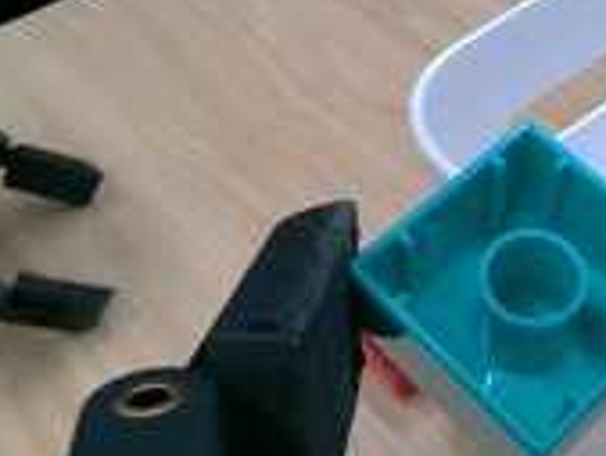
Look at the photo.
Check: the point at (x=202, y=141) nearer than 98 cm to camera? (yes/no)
Yes.
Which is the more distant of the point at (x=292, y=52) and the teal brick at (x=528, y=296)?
The point at (x=292, y=52).
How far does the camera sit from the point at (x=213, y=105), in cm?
About 45.9 cm from the camera.
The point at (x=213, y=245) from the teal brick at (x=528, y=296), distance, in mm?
That's roughly 295 mm.
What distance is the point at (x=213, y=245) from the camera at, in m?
I'd say 0.387 m.
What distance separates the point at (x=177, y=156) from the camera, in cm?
Maybe 43.5 cm.
